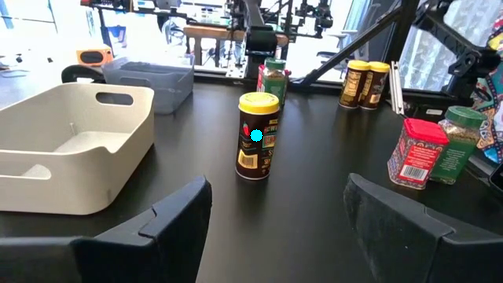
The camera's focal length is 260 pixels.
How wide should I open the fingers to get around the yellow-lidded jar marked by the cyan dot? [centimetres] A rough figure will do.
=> 5
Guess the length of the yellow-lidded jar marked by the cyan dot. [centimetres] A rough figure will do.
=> 12
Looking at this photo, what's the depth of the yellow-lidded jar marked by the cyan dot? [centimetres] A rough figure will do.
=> 33
